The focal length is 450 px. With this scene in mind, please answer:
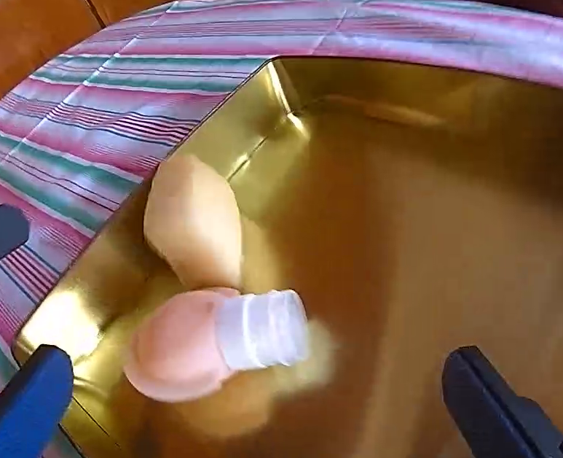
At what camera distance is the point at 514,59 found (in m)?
0.305

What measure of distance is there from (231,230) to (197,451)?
0.124m

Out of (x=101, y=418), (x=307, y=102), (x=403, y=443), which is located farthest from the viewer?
(x=307, y=102)

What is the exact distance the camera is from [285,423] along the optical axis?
20.1cm

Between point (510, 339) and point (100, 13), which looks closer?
point (510, 339)

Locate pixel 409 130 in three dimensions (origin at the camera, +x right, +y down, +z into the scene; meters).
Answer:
(0.089, -0.067, 0.295)

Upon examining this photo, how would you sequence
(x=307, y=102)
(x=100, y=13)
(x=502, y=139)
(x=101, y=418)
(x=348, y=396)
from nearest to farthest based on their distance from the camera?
(x=348, y=396)
(x=101, y=418)
(x=502, y=139)
(x=307, y=102)
(x=100, y=13)

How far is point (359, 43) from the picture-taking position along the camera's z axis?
388 millimetres

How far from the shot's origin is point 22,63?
0.712m

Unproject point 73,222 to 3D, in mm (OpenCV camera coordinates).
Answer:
(-178, -4, 356)

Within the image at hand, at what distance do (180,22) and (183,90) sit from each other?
0.672ft

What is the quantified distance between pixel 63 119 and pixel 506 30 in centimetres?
50.5

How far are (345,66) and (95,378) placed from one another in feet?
0.865

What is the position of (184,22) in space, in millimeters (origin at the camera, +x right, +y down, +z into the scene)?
(-133, -287, 569)

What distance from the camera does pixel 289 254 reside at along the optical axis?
263mm

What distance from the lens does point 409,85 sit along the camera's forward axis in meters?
0.278

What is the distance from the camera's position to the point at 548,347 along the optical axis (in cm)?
18.0

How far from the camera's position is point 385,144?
0.969 feet

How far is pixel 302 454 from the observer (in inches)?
7.42

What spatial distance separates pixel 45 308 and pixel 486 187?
0.870 feet

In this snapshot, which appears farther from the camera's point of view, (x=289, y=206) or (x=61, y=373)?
(x=289, y=206)

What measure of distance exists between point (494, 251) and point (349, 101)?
0.157 meters

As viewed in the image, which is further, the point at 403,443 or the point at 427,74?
the point at 427,74
